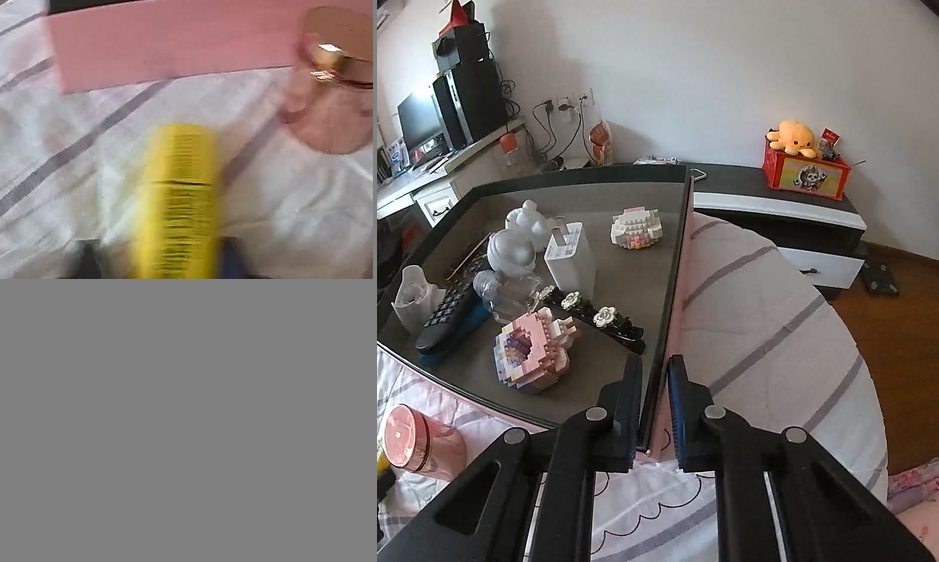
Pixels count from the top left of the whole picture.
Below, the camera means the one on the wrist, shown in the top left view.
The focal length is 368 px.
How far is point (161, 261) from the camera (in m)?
0.104
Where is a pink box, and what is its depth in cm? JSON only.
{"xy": [222, 38], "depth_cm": 17.6}
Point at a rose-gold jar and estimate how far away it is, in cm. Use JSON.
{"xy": [347, 86], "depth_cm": 12.4}
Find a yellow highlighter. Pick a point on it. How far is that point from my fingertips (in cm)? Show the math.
Where the fingertips would meet: pixel (153, 251), depth: about 13.1 cm
Yellow highlighter: pixel (175, 270), depth: about 10.2 cm
Forward = object depth - fingertip depth = 10.2 - 13.1 = -2.9 cm
Right of the fingertips: about 0.6 cm
Down from the fingertips: about -0.2 cm
Distance = sqrt(forward^2 + right^2 + down^2) = sqrt((-2.9)^2 + 0.6^2 + (-0.2)^2) = 3.0 cm
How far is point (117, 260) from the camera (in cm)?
11.9
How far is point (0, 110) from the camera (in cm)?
17.6
